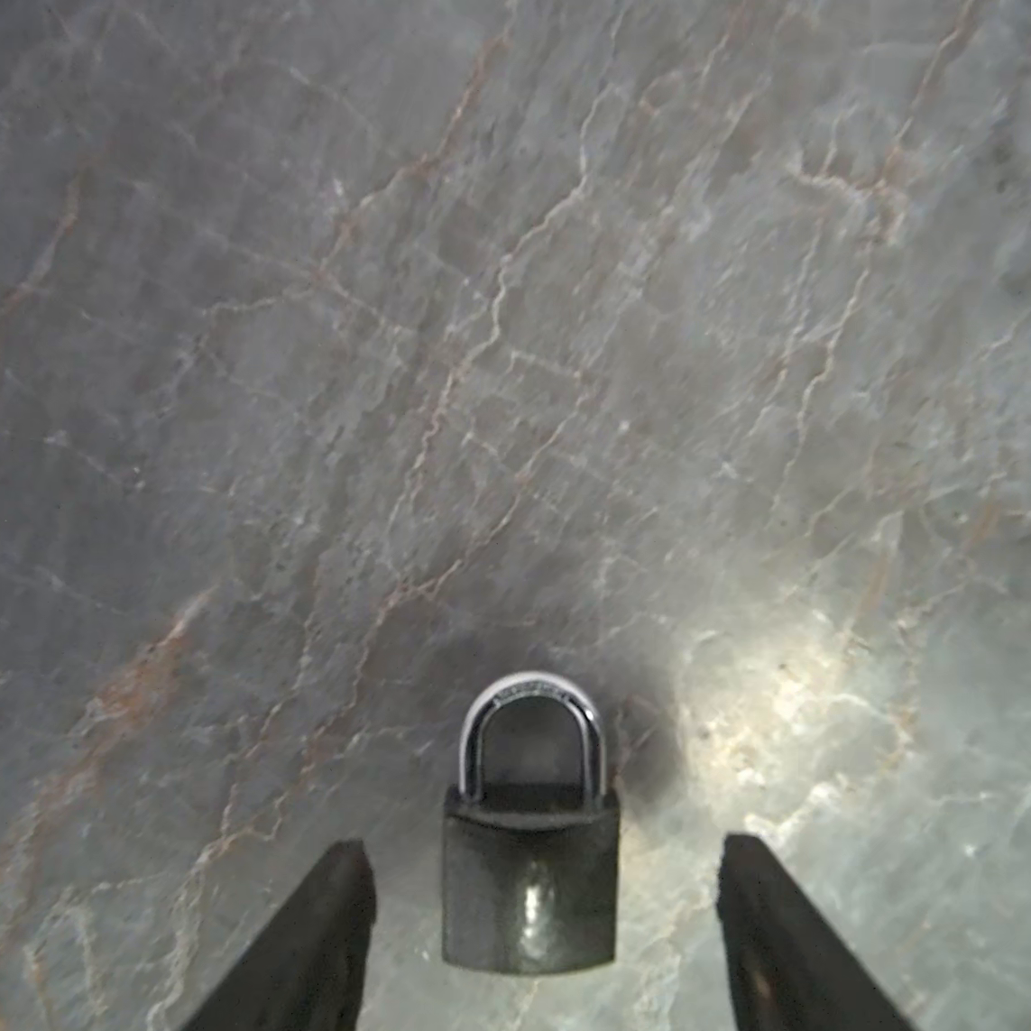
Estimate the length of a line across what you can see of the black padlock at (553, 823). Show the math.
Actual size ≈ 3.1 cm
Edge pixels: (444, 820), (619, 826)
Apparent size = √((619 − 444)² + (826 − 820)²) = 175 px
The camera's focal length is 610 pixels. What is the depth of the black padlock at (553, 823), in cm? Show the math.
Distance = focal length × actual size / apparent size = 610 × 3.1 / 175 = 10.8 cm
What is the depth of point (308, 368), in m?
0.109
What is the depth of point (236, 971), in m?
0.068
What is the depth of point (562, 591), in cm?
11.3
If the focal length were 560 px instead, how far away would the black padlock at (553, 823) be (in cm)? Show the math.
Distance = focal length × actual size / apparent size = 560 × 3.1 / 175 = 9.9 cm
